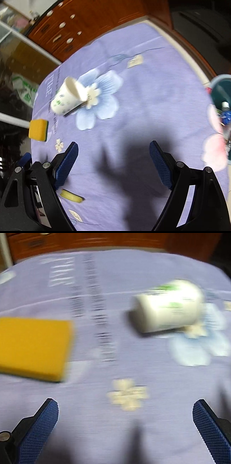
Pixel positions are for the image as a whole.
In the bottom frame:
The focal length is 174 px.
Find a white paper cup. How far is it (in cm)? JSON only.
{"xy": [169, 310], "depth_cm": 20.7}
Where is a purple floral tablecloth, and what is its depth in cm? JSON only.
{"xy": [157, 368], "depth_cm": 21.9}
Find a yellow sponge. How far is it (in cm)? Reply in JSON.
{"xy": [27, 348], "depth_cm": 17.5}
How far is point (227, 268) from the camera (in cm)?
74.5
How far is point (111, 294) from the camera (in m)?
0.277
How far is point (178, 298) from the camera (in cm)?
20.8
